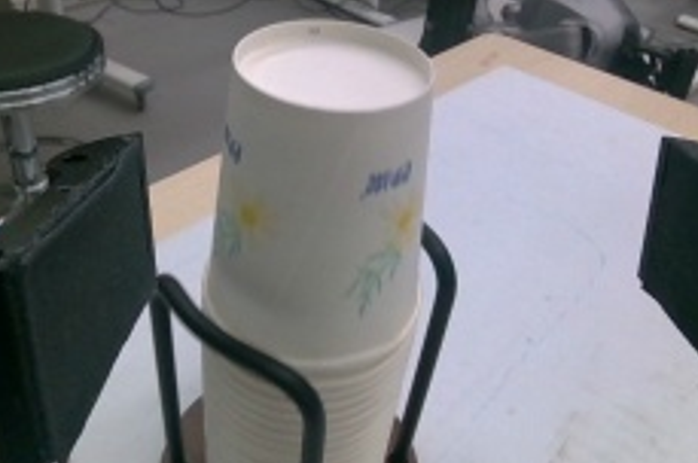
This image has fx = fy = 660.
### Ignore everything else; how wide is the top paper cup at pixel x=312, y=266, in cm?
5.4

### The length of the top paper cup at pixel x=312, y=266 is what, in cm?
9.6

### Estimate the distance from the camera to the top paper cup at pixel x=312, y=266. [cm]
17.3

